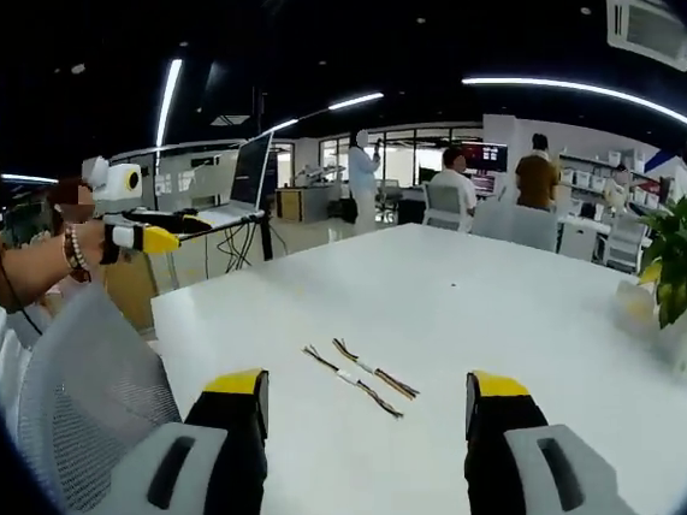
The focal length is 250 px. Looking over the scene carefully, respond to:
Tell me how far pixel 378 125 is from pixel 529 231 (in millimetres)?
5669

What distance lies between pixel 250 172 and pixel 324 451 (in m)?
0.780

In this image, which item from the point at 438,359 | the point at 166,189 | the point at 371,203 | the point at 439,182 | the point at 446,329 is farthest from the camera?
the point at 166,189

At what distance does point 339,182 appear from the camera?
5533 millimetres

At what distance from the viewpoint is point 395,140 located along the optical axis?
19.142 ft

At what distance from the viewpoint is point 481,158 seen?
278.9 cm

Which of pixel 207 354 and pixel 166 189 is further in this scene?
pixel 166 189

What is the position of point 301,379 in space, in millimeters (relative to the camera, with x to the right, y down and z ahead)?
(-58, 161, 306)

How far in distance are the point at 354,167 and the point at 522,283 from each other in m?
2.737

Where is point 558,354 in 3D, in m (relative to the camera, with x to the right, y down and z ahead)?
(0.349, 0.158, 0.281)

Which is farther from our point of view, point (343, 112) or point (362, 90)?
point (343, 112)

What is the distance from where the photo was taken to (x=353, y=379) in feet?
0.992

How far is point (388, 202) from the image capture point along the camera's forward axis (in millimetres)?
5483

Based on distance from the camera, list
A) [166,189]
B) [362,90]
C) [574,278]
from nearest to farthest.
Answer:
[574,278] < [362,90] < [166,189]

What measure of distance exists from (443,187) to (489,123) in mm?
3937

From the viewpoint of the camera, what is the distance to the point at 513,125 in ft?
13.092

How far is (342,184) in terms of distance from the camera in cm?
552.8

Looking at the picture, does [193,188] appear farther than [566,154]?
Yes

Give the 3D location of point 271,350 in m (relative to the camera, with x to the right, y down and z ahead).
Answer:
(-0.113, 0.143, 0.364)

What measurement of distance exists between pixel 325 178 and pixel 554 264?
5.422 metres

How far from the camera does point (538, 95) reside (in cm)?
295.1

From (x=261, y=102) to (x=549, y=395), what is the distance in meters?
1.107

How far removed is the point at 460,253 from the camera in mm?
805
